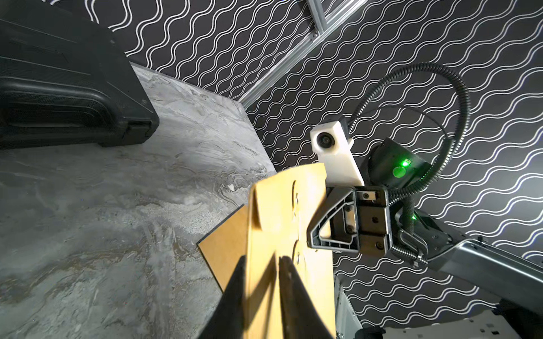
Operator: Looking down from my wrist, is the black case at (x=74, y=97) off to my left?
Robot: yep
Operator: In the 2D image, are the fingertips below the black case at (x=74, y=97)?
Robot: yep
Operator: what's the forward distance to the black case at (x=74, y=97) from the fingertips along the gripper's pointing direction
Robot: 0.171 m
